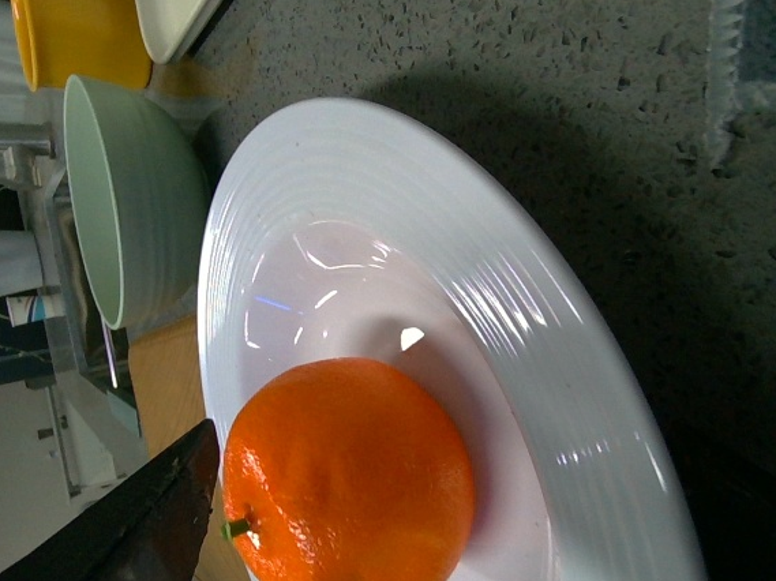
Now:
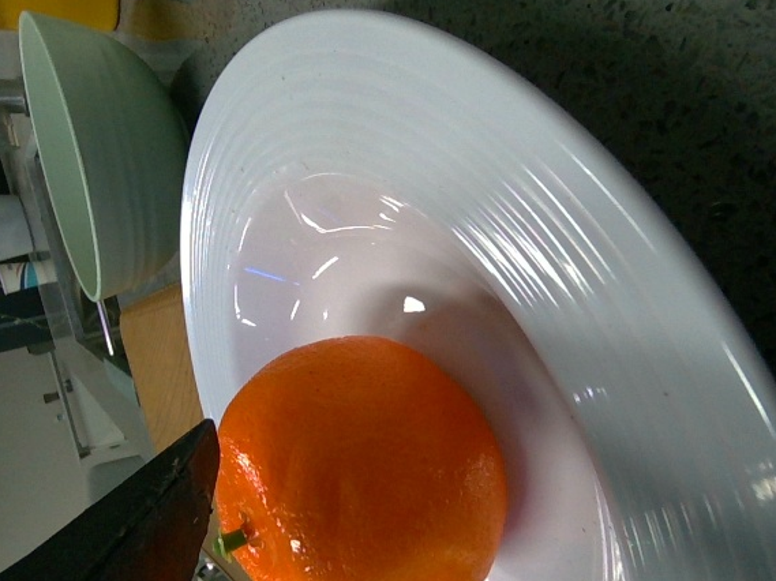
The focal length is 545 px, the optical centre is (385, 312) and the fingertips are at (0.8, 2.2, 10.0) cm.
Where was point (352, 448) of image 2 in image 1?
[343, 444]
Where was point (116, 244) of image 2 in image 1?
[140, 278]
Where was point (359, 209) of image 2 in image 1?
[355, 251]
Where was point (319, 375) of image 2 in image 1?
[318, 387]
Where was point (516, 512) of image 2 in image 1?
[481, 515]
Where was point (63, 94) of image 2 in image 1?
[104, 148]
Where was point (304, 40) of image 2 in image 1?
[318, 117]
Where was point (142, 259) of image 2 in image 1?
[161, 291]
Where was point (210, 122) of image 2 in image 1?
[233, 176]
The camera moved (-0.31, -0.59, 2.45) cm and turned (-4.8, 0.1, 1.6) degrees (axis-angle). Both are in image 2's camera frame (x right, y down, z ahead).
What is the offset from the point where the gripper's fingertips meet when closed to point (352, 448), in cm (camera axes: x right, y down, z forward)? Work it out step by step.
Same point in image 1: (343, 444)
Lens distortion: small
With the camera's turn undone = (343, 444) rotated by (4.8, -0.1, -1.6) degrees = (346, 398)
Parallax in y = 398 - 448 = -50 px
Pixels from centre = 398 - 312 = 86 px
Depth = (focal length * move down - pixels from centre * move ahead) / parallax = (545 * (-0.59) - 86 * 2.45) / (-50) = (-321.55 - 210.7) / (-50) = -532.25 / (-50) = 10.6 cm
Right of the camera = (x - centre x) * depth / focal length = (352 - 385) * 10.6 / 545 = -0.6 cm
Down from the camera = (y - centre y) * depth / focal length = (448 - 312) * 10.6 / 545 = 2.6 cm
From the fingertips = (right, down, depth) - fingertips = (-0.6, 2.6, 10.6) - (0.8, 2.2, 10.0) = (-1.4, 0.4, 0.6) cm
Between the fingers? yes
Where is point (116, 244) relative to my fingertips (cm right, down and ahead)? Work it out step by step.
Same point in image 1: (140, 278)
Lens distortion: small
With the camera's turn undone = (140, 278) rotated by (4.8, -0.1, -1.6) degrees = (135, 239)
Parallax in x = 135 - 116 = 19 px
Pixels from centre = 135 - 385 = -250 px
Depth = (focal length * move right - pixels from centre * move ahead) / parallax = (545 * (-0.31) - (-250) * 2.45) / 19 = (-168.95 - (-612.5)) / 19 = 443.55 / 19 = 23.3 cm
Right of the camera = (x - centre x) * depth / focal length = (116 - 385) * 23.3 / 545 = -11.5 cm
Down from the camera = (y - centre y) * depth / focal length = (244 - 312) * 23.3 / 545 = -2.9 cm
From the fingertips = (right, down, depth) - fingertips = (-11.5, -2.9, 23.3) - (0.8, 2.2, 10.0) = (-12.3, -5.1, 13.3) cm
Between the fingers? no
